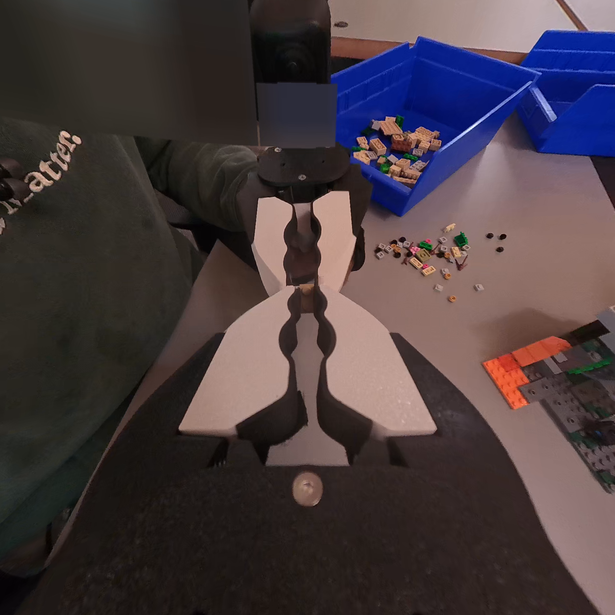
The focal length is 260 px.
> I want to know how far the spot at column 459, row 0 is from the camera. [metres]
0.671
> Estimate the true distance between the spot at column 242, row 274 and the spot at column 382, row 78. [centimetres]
42.3
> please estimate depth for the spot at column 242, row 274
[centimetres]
33.1
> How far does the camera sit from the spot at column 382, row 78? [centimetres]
44.1
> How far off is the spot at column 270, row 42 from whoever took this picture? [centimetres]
14.2
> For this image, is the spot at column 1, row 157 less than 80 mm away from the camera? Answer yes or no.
no
